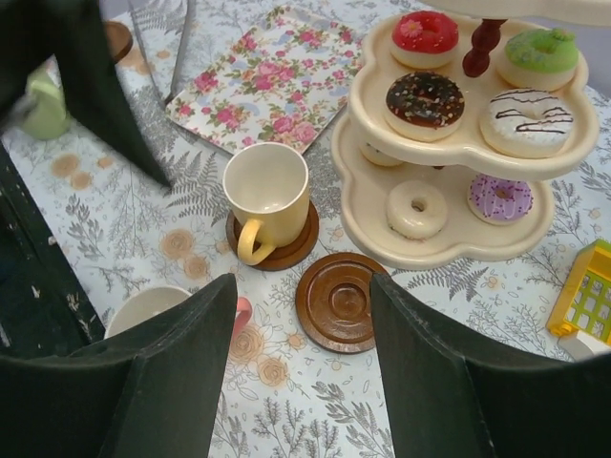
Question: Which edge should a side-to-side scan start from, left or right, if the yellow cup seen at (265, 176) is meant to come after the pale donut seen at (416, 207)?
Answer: right

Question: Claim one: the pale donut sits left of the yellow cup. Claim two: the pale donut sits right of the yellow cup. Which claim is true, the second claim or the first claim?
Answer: the second claim

